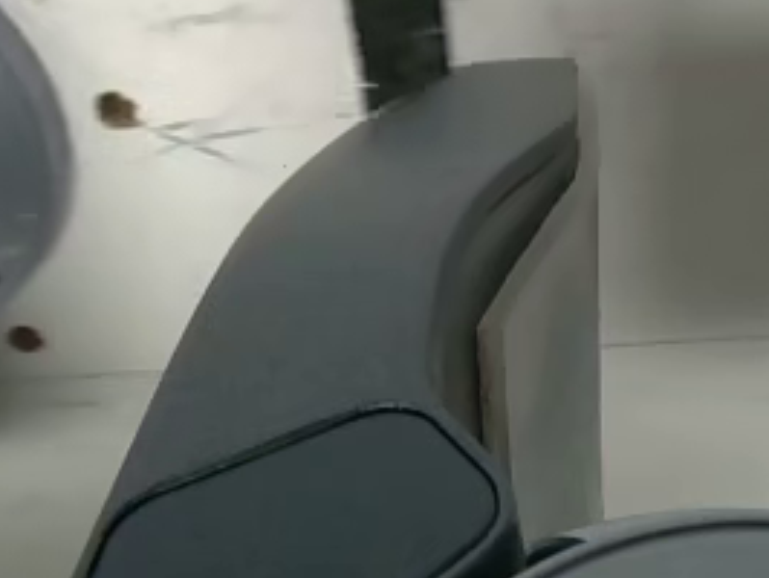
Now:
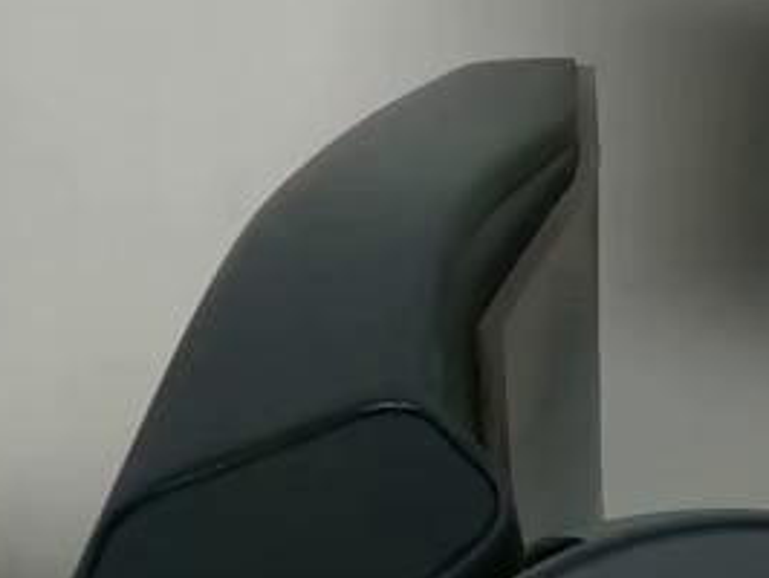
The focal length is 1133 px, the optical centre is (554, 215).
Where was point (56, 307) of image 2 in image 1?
out of view
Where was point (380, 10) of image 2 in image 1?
out of view
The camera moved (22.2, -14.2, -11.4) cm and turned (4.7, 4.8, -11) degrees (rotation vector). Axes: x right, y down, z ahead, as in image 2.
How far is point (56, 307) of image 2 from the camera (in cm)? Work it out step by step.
Same point in image 1: out of view, so can't triangulate
Depth by eye ≈ 29.6 cm
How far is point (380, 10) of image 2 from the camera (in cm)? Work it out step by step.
Same point in image 1: out of view, so can't triangulate
Depth by eye ≈ 26.2 cm
